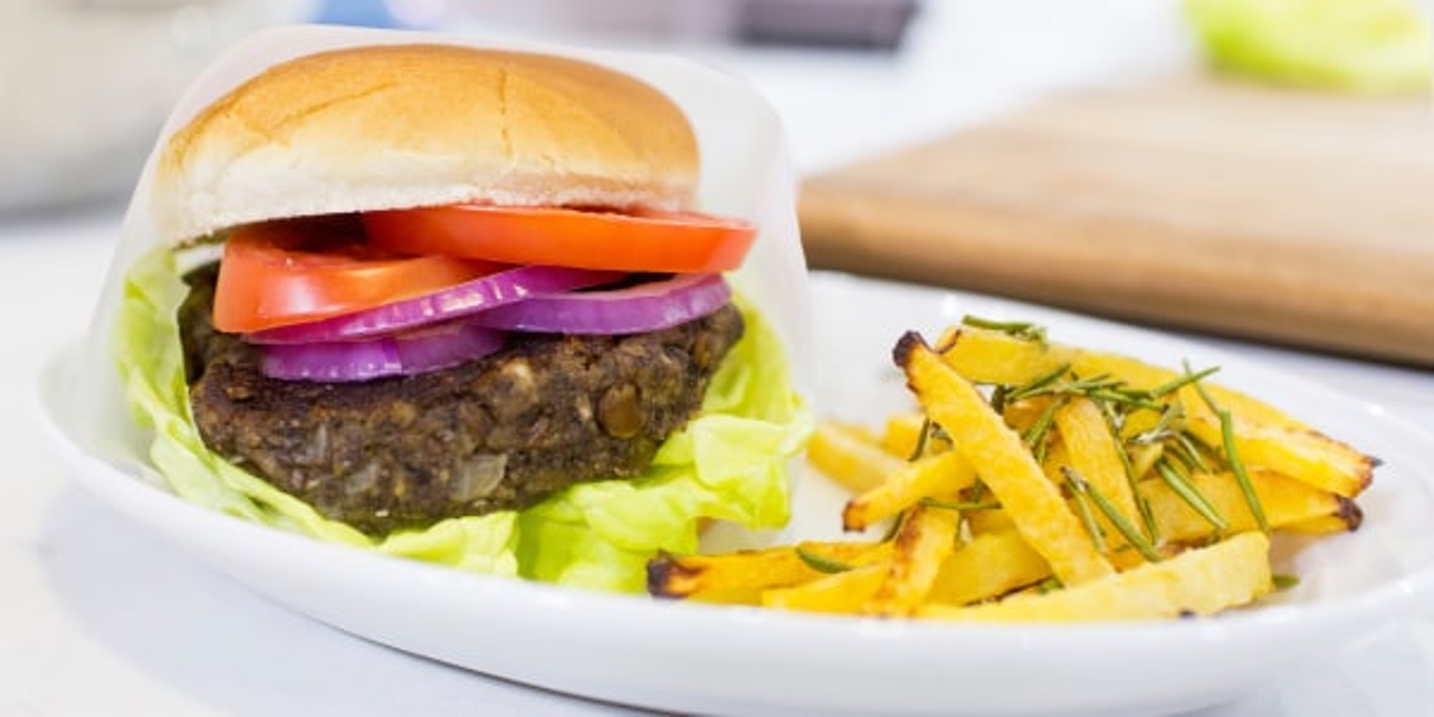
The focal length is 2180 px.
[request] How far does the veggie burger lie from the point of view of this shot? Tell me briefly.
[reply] Depth: 15.8 in.
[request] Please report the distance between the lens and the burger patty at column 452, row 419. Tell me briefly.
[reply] 15.7 in or so.
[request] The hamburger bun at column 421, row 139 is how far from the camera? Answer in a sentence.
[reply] The camera is 15.7 in from the hamburger bun at column 421, row 139.
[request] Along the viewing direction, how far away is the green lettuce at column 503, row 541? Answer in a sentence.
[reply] I'd say 15.8 in.
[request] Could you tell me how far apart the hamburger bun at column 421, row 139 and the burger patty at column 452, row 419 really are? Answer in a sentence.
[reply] I get 2.0 in.
